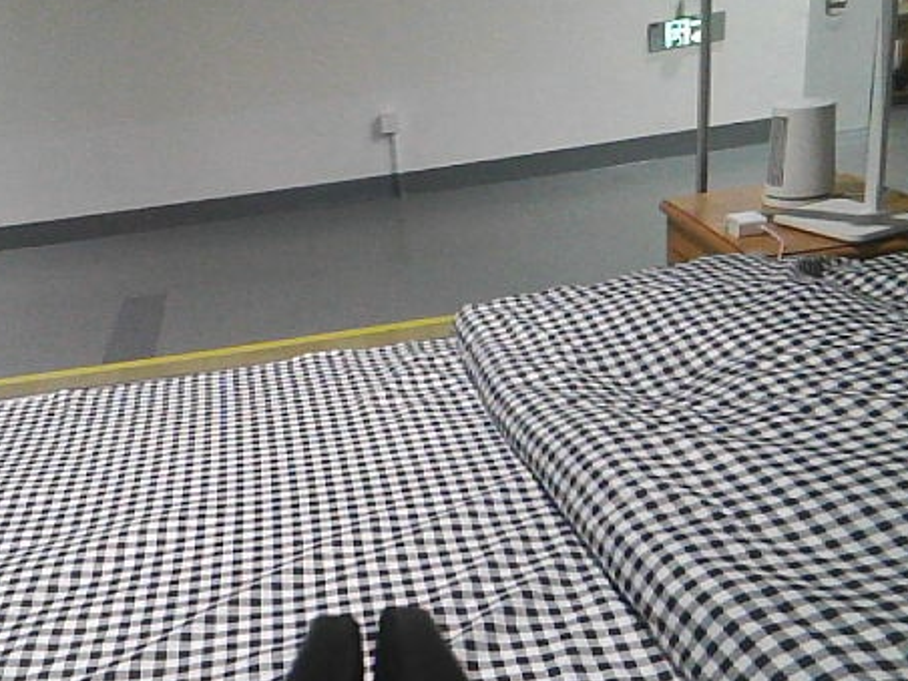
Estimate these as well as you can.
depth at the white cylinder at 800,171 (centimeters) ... 190.1
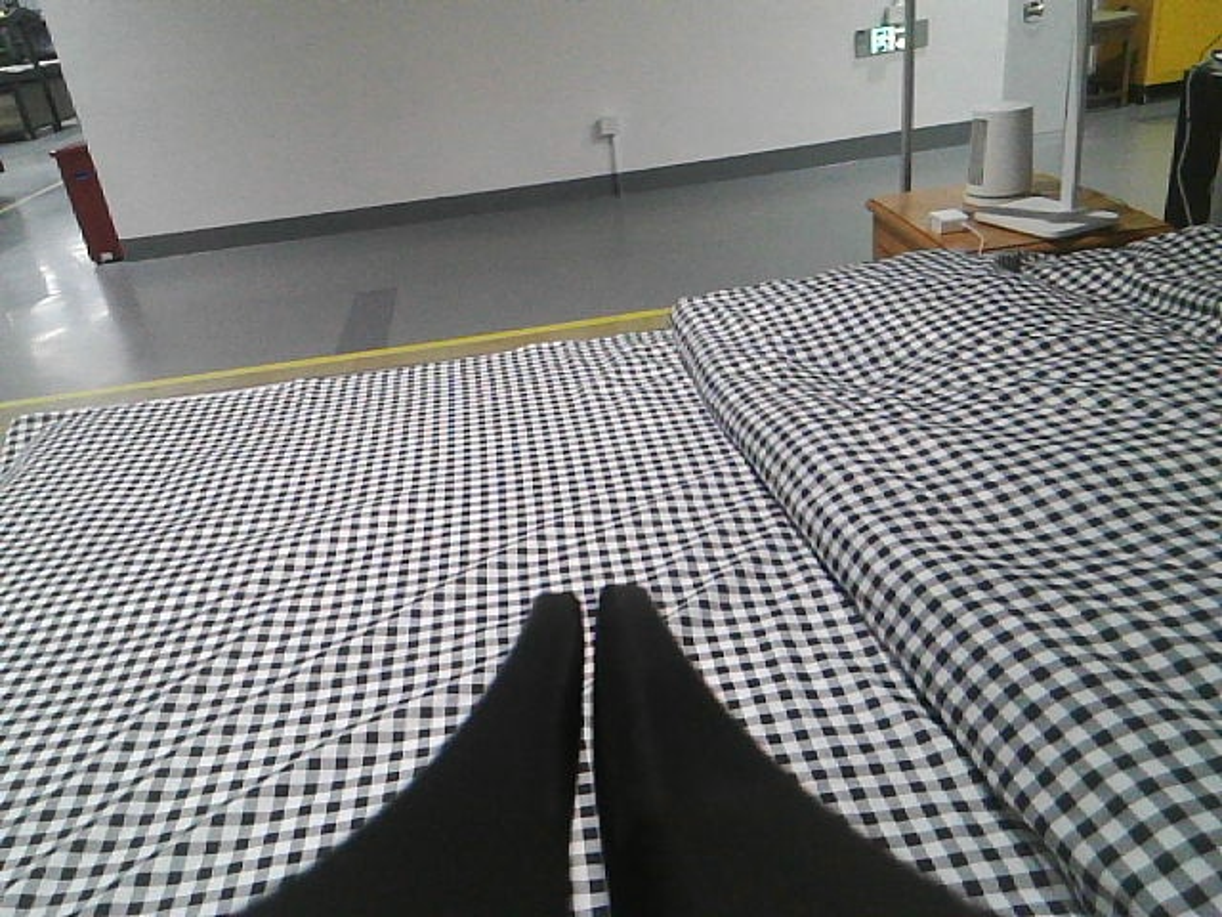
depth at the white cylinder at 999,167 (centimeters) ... 190.0
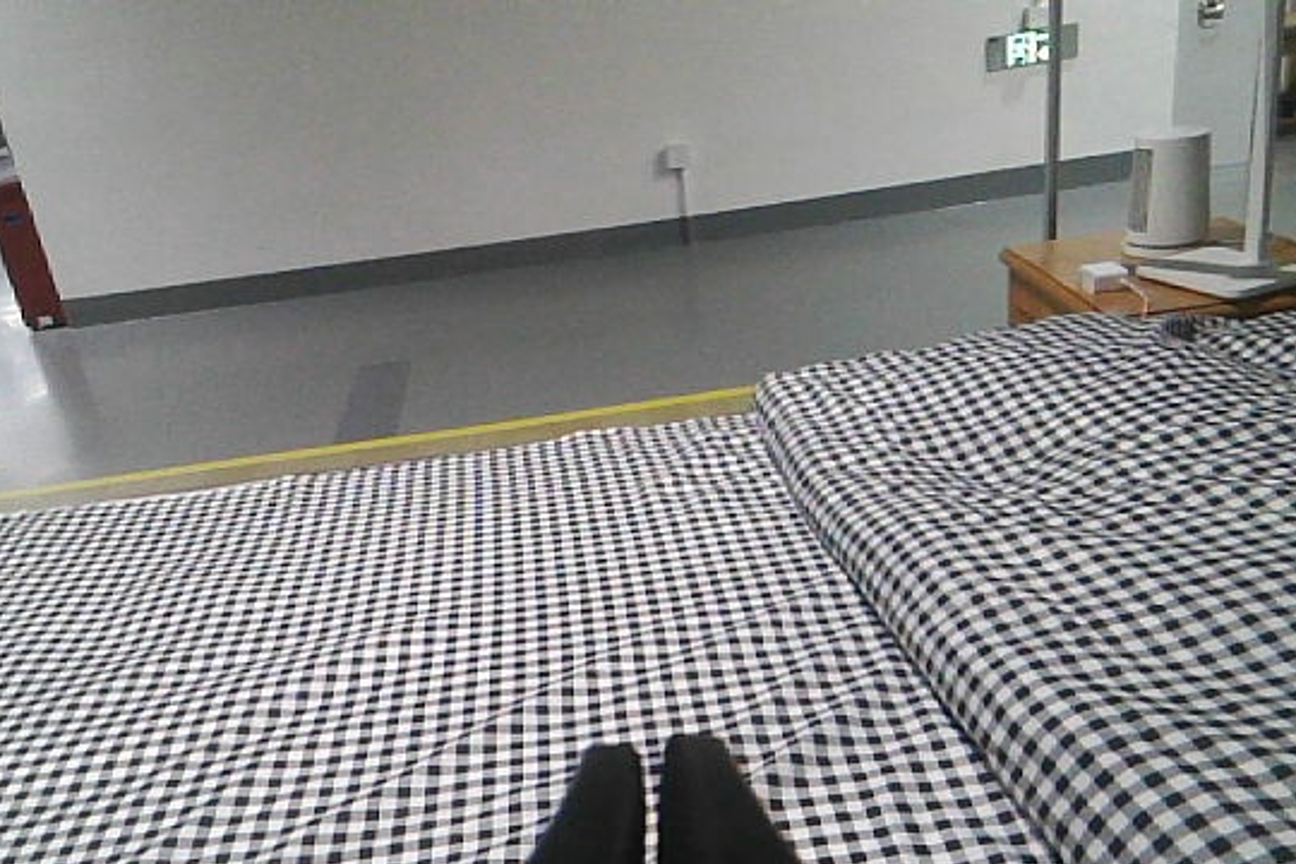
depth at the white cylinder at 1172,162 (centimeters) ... 186.7
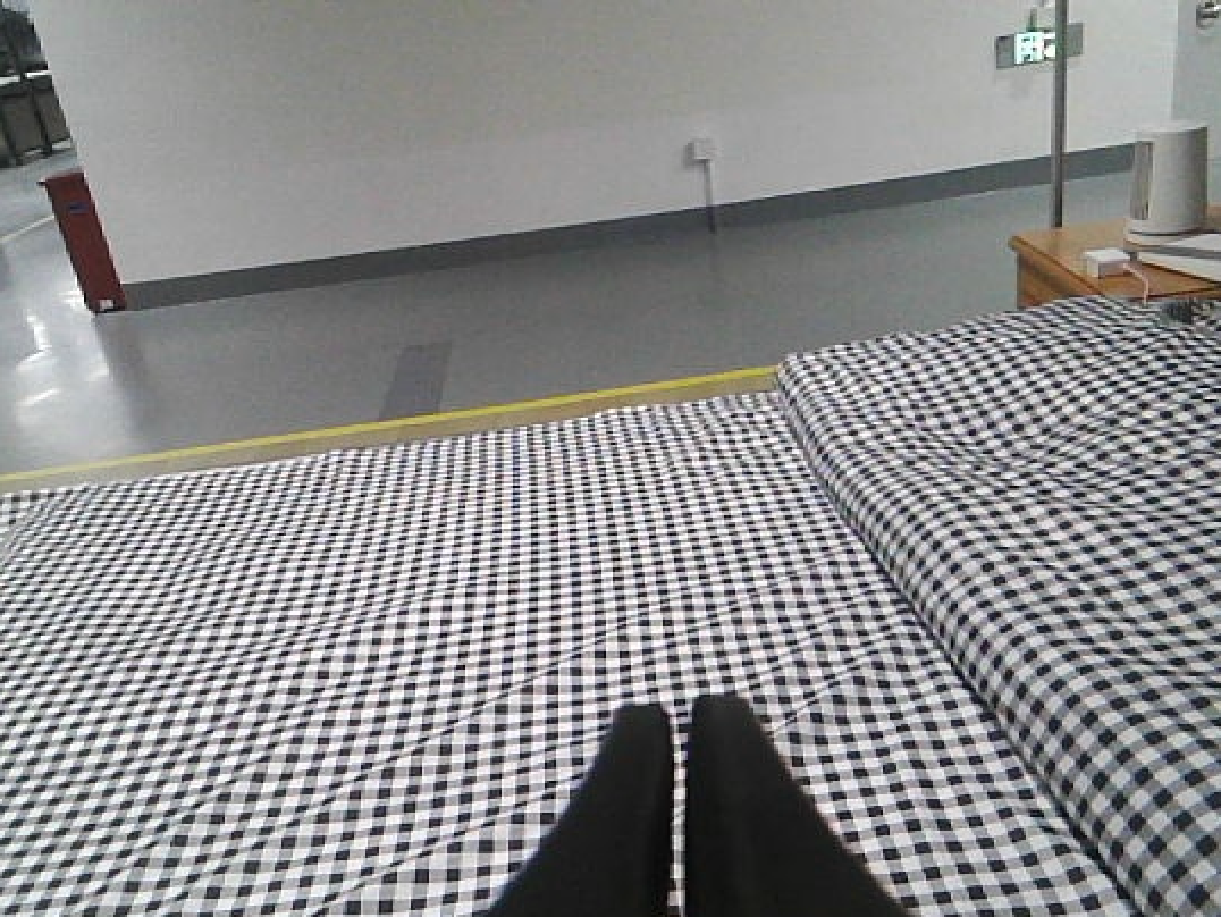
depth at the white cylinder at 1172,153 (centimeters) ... 186.7
